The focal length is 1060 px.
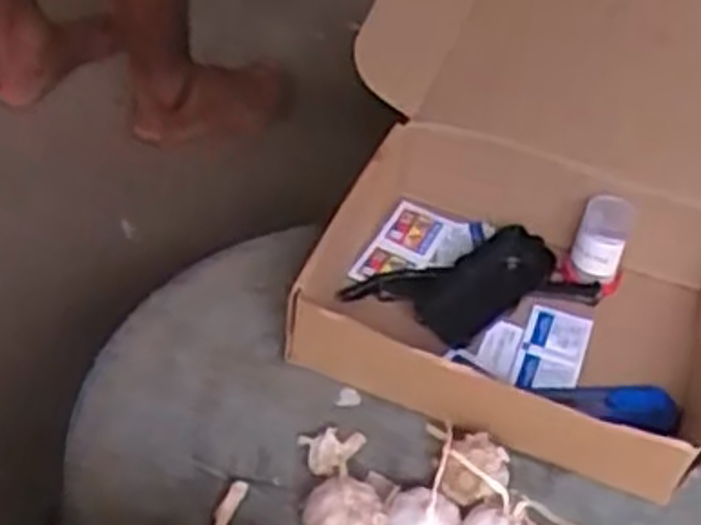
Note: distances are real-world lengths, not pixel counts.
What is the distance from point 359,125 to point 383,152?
722mm

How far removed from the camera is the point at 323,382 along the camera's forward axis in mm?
726

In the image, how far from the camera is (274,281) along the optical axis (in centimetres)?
78.5

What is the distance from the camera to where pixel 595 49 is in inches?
38.47

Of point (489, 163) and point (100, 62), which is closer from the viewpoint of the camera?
point (489, 163)

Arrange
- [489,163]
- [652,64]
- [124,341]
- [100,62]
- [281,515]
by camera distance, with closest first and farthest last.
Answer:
[281,515], [124,341], [489,163], [652,64], [100,62]

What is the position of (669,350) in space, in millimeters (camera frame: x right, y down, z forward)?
(251, 69, 826)

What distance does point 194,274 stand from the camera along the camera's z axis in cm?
79.4

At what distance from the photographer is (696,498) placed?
67.9 cm

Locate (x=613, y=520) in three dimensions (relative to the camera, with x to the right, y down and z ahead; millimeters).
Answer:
(170, 167, 681)

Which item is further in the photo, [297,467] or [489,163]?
[489,163]

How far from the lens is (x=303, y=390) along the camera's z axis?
722 millimetres

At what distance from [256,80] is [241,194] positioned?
6.74 inches

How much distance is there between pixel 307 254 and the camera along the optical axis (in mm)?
794

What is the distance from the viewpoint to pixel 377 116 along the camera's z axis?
1489 millimetres

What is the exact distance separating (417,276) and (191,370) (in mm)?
189

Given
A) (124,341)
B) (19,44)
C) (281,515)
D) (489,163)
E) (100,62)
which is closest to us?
(281,515)

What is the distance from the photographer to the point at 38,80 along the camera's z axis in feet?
4.911

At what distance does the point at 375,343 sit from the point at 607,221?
22.0 cm

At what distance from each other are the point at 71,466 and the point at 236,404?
0.111m

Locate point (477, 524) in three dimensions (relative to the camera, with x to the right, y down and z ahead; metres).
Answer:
(0.074, 0.153, 0.616)

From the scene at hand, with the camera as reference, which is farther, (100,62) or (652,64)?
(100,62)

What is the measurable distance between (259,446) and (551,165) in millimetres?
328
